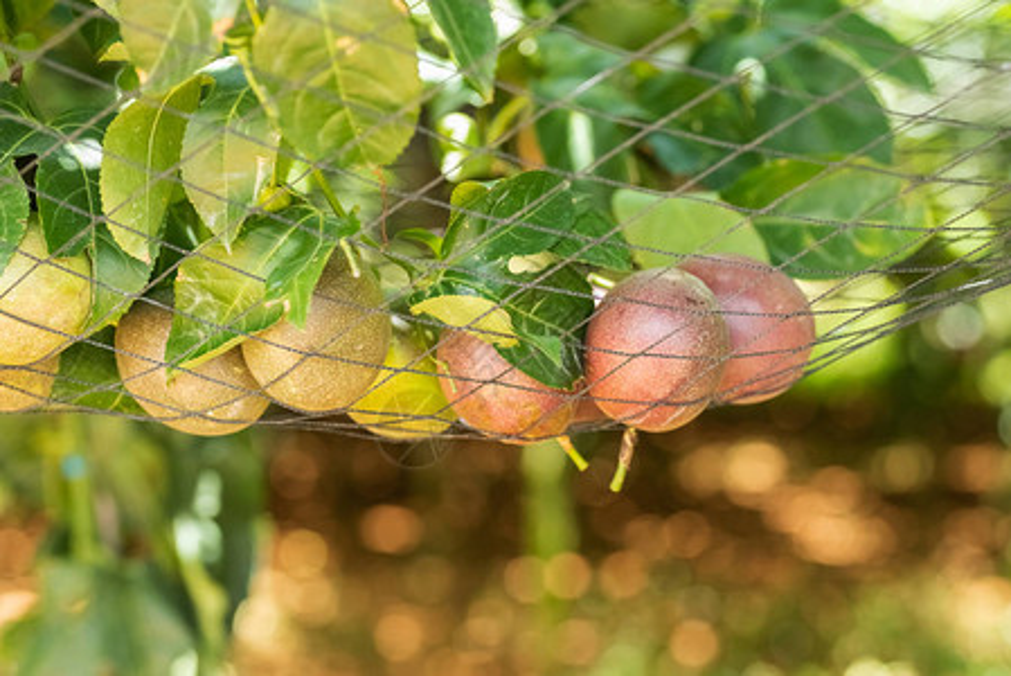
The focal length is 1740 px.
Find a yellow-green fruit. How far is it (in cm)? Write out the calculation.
Pixel: (185, 388)
Opposite edges: (115, 332), (251, 424)
Apparent span = sqrt((251 - 115)^2 + (424 - 332)^2) = 164 px
Real span ≈ 6.3 cm
Depth = focal length * real span / apparent span = 1740 * 6.3 / 164 = 66.8 cm
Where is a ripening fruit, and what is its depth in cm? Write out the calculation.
Pixel: (656, 350)
Opposite edges: (636, 427), (676, 271)
Apparent span = sqrt((676 - 636)^2 + (427 - 271)^2) = 161 px
Real span ≈ 6.1 cm
Depth = focal length * real span / apparent span = 1740 * 6.1 / 161 = 65.9 cm
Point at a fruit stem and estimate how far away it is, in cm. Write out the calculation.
Pixel: (624, 458)
Opposite edges: (615, 492), (633, 429)
Apparent span = sqrt((633 - 615)^2 + (492 - 429)^2) = 66 px
Real span ≈ 2.7 cm
Depth = focal length * real span / apparent span = 1740 * 2.7 / 66 = 71.2 cm
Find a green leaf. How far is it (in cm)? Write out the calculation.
Pixel: (831, 217)
Opposite edges: (726, 197), (922, 230)
Apparent span = sqrt((922 - 726)^2 + (230 - 197)^2) = 199 px
Real span ≈ 9.1 cm
Depth = focal length * real span / apparent span = 1740 * 9.1 / 199 = 79.6 cm
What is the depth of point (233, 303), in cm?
63.7
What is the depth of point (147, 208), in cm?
62.9
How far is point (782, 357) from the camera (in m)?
0.70
